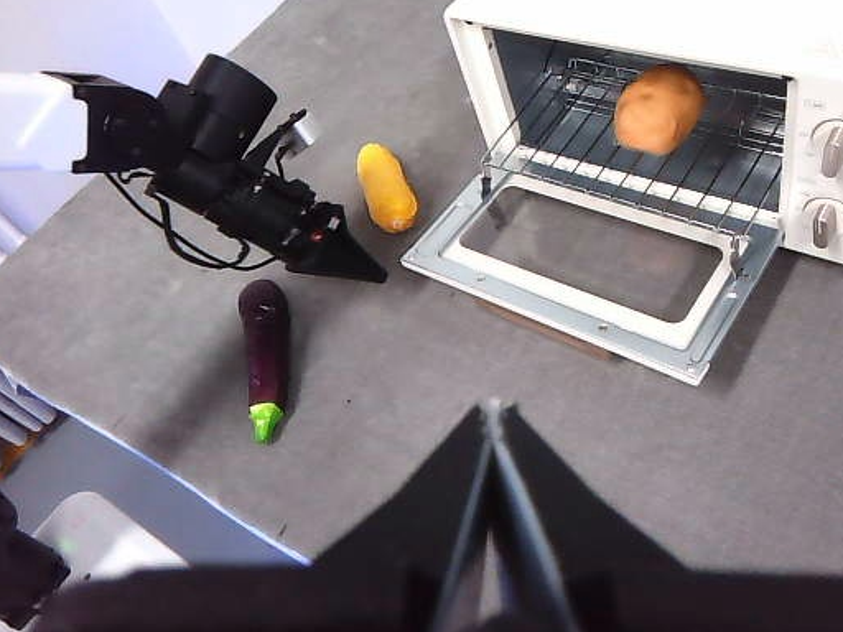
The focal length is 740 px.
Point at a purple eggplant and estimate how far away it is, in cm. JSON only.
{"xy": [265, 338], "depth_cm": 67.3}
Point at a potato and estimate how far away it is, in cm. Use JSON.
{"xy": [661, 109], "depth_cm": 58.7}
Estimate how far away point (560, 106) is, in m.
0.74
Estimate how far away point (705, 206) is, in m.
0.64
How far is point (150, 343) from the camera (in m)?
0.75
